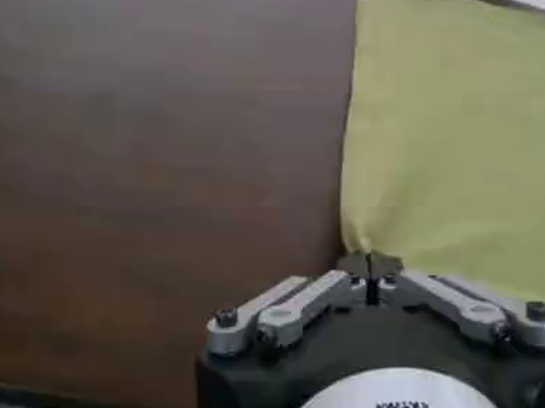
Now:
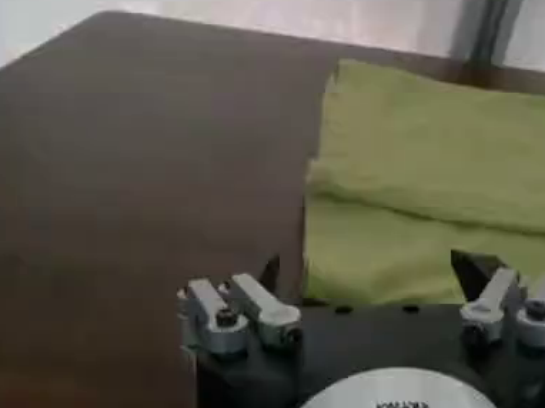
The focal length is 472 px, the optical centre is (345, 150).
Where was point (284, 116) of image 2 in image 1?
[316, 16]
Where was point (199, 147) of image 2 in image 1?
[243, 32]
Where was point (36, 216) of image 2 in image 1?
[113, 67]
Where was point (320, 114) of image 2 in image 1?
[347, 19]
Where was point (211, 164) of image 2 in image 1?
[255, 47]
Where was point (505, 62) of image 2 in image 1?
[515, 0]
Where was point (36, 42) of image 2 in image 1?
out of view
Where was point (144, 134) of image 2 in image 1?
[194, 16]
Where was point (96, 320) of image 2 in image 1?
[176, 145]
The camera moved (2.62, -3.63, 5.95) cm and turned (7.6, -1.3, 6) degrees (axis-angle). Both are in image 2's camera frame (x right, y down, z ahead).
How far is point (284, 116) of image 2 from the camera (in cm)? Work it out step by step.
Match in image 1: (316, 16)
Lens distortion: small
Without the rotation = (316, 16) rotated by (-7.6, 1.3, -6) degrees = (317, 85)
Shift in x = 317 − 284 = 33 px
Pixels from centre = 317 − 345 = -28 px
Depth = (focal length × move right − pixels from centre × move ahead) / shift = (472 × 2.62 − (-28) × 5.95) / 33 = (1236.64 − (-166.6)) / 33 = 1403.24 / 33 = 42.5 cm
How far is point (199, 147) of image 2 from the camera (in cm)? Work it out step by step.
Match in image 1: (243, 32)
Lens distortion: small
Without the rotation = (243, 32) rotated by (-7.6, 1.3, -6) degrees = (248, 107)
Shift in x = 248 − 199 = 49 px
Pixels from centre = 248 − 345 = -97 px
Depth = (focal length × move right − pixels from centre × move ahead) / shift = (472 × 2.62 − (-97) × 5.95) / 49 = (1236.64 − (-577.15)) / 49 = 1813.79 / 49 = 37.0 cm
